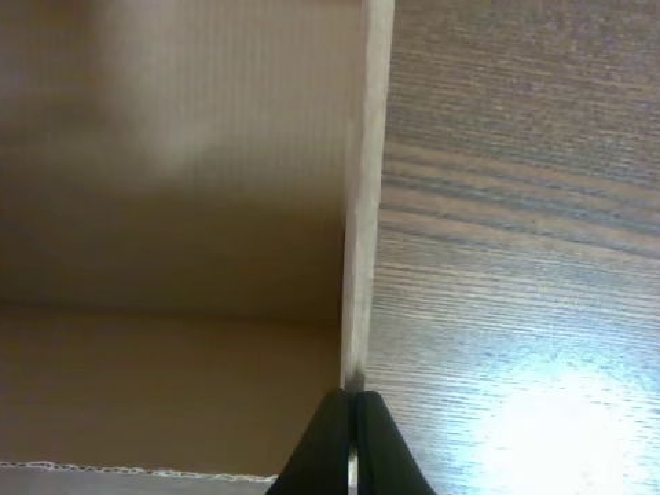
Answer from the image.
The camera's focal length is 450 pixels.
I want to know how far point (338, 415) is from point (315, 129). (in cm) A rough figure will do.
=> 12 cm
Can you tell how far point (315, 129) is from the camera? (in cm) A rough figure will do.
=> 18 cm
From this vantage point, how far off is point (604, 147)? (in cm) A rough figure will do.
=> 18 cm
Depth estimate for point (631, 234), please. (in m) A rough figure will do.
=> 0.18 m
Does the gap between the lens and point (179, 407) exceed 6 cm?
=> yes
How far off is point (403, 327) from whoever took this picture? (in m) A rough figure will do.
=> 0.19 m
